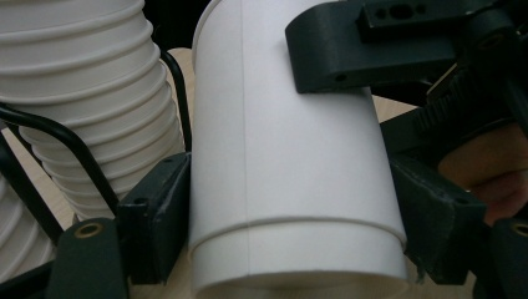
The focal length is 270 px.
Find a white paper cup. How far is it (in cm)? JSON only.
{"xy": [298, 232], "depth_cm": 6.3}
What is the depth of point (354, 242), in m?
0.064
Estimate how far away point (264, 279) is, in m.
0.065
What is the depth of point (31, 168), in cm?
27.0
